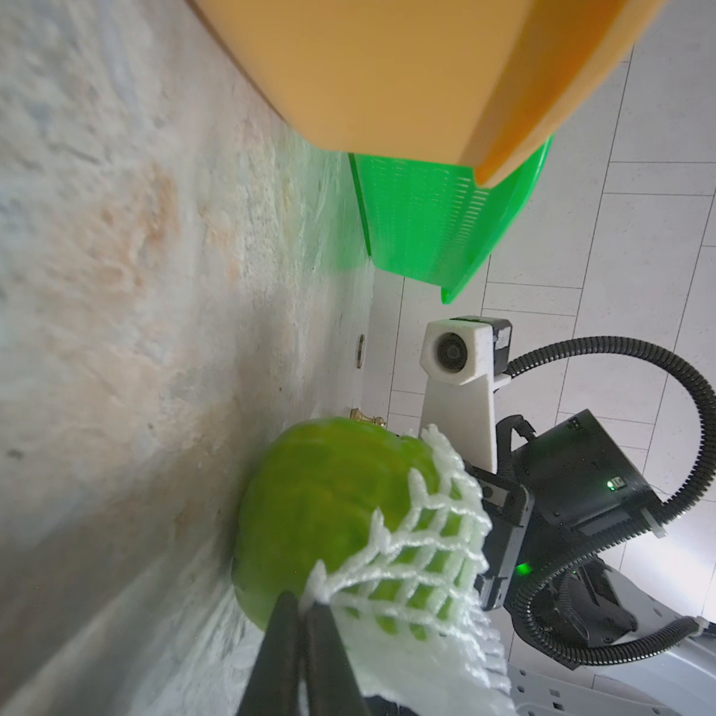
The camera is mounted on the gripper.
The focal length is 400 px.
How far should the end effector advance along its axis to be level with the green basket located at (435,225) (mm)? Digits only.
=> 236
gripper axis vs the green basket: inside 49mm?
=> No.
